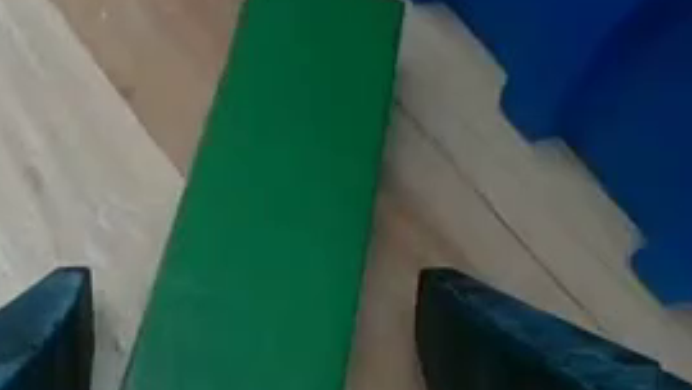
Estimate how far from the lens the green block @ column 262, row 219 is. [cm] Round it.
approximately 11 centimetres
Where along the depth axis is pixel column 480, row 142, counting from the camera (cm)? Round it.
approximately 14 centimetres
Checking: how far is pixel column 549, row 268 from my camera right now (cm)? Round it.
approximately 13 centimetres
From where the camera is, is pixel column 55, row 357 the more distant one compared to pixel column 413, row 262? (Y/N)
N
